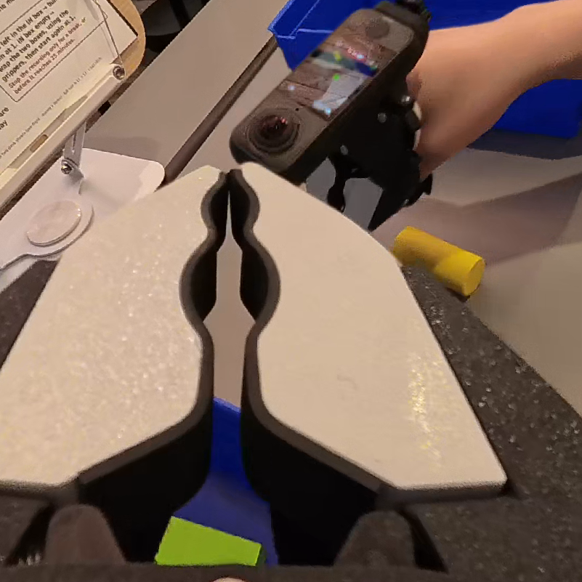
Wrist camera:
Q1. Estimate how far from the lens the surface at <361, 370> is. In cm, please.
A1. Roughly 8.1 centimeters

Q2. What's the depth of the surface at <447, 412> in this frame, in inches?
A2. Roughly 3.0 inches

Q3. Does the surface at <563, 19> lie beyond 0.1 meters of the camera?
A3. Yes

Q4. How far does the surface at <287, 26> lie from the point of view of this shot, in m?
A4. Roughly 0.582 meters

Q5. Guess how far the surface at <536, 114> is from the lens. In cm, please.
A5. Roughly 49.4 centimeters

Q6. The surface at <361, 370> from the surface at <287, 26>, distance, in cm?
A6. Roughly 57.9 centimeters

